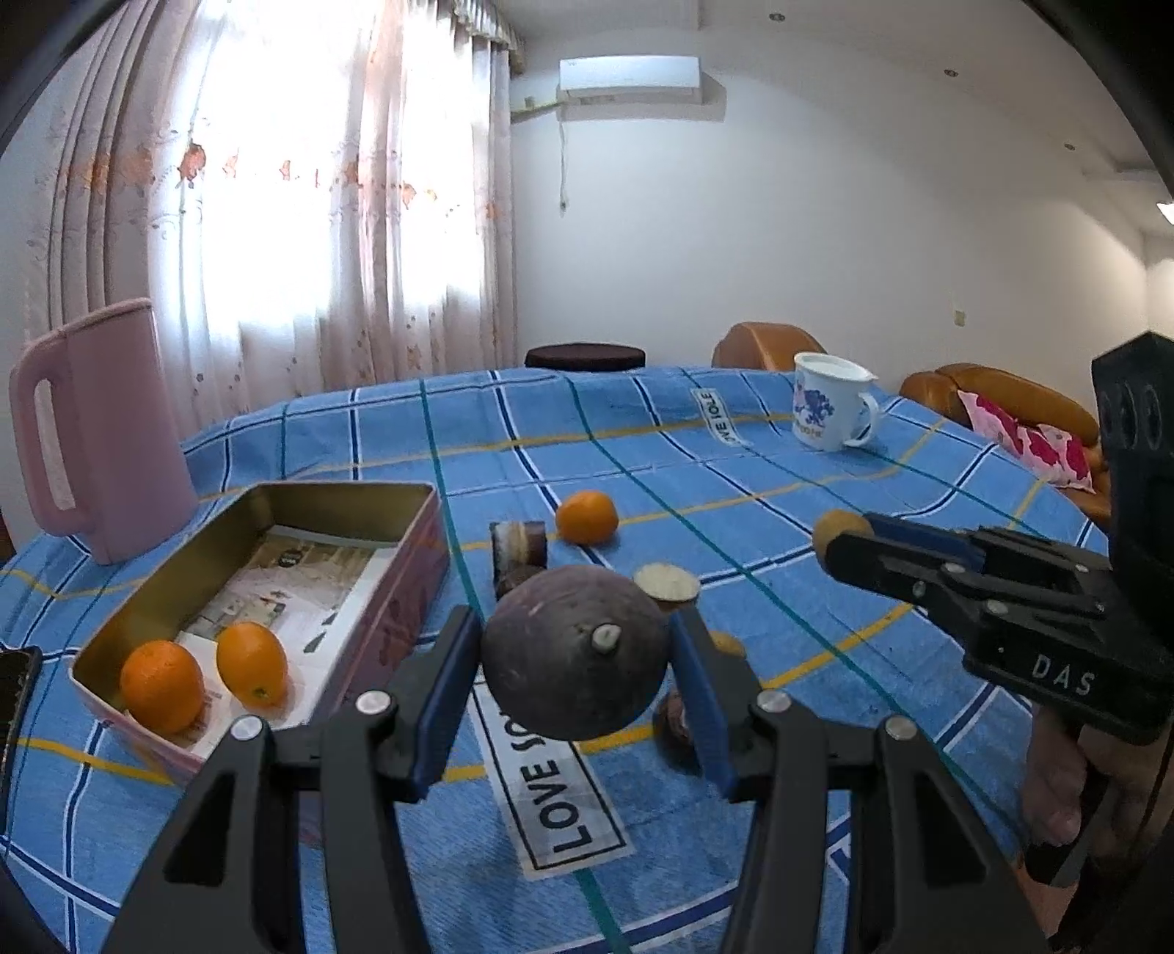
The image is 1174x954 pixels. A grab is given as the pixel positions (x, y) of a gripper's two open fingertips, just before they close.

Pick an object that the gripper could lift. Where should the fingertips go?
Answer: [[540, 541], [630, 515]]

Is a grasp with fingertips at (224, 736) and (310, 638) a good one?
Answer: Yes

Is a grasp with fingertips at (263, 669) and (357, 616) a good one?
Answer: No

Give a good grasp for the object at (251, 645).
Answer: [[217, 710], [310, 652]]

